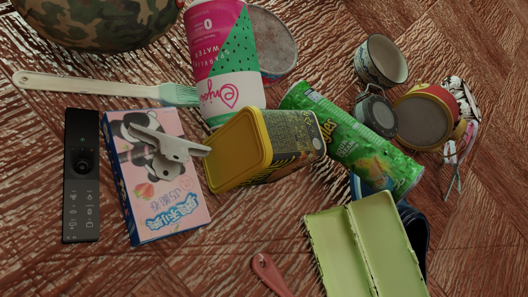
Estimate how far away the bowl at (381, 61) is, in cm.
76.3
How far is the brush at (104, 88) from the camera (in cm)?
46.8
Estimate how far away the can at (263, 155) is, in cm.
47.8
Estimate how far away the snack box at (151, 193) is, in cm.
44.3
